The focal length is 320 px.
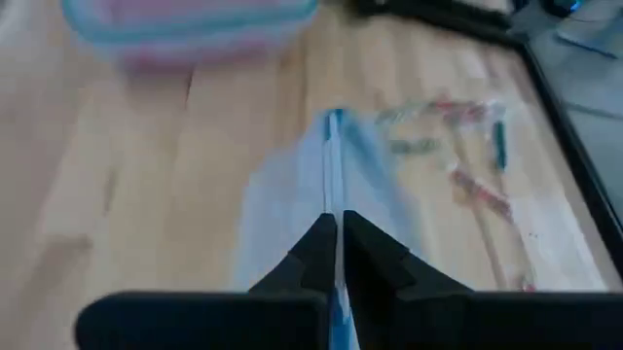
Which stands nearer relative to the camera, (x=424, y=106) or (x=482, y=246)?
(x=482, y=246)

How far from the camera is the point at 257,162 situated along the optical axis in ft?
1.055

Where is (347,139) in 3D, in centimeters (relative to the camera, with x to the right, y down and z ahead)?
(4.2, -4.0, 36.8)

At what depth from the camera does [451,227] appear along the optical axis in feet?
1.158

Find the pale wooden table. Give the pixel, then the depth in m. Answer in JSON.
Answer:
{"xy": [128, 175], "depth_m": 0.277}

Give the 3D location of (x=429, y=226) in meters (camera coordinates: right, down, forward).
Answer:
(0.130, 0.057, 0.345)

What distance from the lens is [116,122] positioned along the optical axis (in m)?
0.297

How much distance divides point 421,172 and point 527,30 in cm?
43.6

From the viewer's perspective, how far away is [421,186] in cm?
36.7

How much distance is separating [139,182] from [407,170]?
0.281 metres

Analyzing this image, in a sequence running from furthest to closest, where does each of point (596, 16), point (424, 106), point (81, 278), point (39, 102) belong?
point (596, 16)
point (424, 106)
point (39, 102)
point (81, 278)

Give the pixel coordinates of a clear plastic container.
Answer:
(195, 31)

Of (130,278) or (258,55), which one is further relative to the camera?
(258,55)

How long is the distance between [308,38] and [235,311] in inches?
17.57

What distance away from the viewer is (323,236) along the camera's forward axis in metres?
0.083

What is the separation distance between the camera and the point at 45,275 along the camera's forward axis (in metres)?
0.226

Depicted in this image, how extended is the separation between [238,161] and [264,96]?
0.302 ft

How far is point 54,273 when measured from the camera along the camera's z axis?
22.8 centimetres

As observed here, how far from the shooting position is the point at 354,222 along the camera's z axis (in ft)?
0.308
